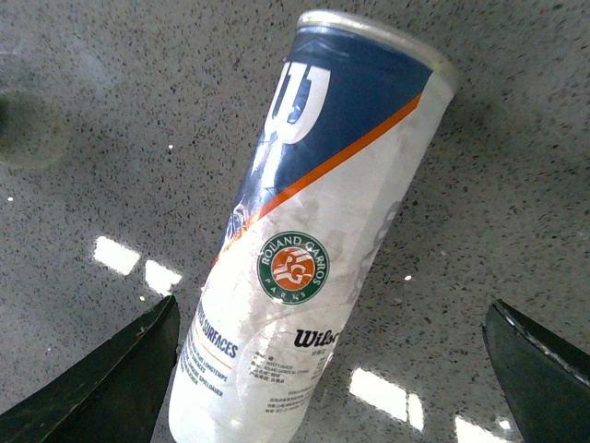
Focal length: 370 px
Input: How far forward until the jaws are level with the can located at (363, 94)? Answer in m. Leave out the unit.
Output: 0.058
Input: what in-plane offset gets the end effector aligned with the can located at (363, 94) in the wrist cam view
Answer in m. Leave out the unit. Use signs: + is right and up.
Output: [0.016, 0.045]
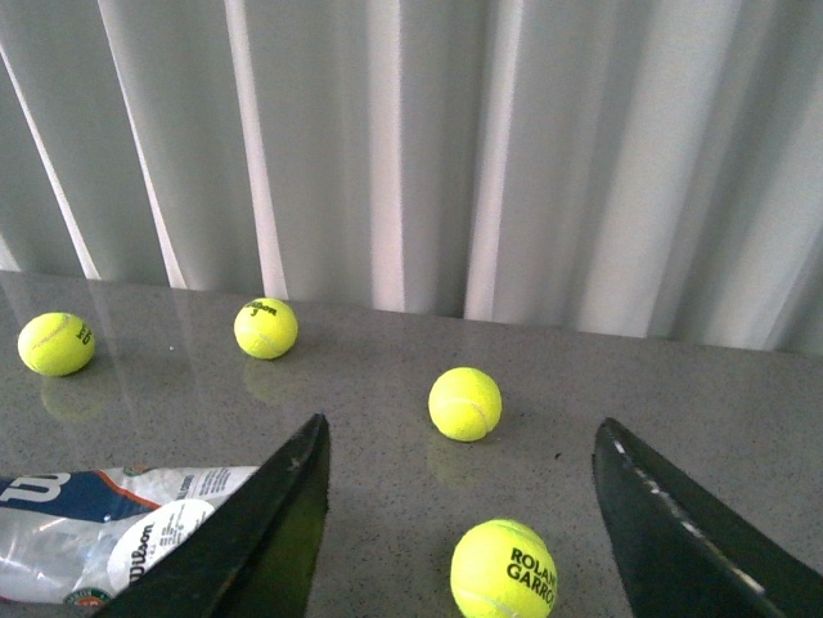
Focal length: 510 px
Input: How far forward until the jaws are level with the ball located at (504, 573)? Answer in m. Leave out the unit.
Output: 0.108
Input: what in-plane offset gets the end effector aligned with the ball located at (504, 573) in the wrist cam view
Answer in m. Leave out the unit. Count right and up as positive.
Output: [0.046, -0.212]
